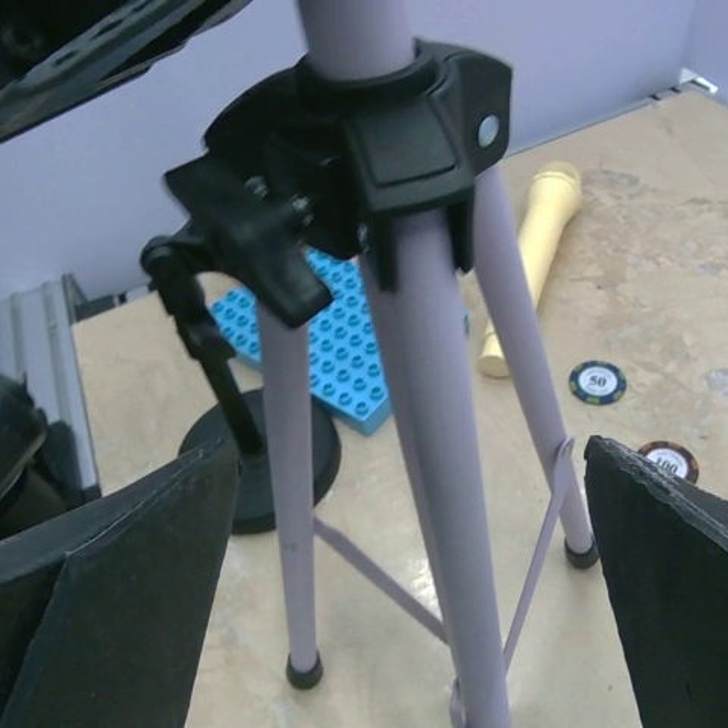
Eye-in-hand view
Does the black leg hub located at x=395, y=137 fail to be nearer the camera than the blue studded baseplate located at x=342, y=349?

no

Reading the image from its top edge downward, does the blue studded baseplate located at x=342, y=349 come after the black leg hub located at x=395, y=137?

yes

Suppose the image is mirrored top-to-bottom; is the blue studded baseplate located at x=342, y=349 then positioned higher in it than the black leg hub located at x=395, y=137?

yes

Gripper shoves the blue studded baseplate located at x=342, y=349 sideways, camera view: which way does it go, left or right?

left

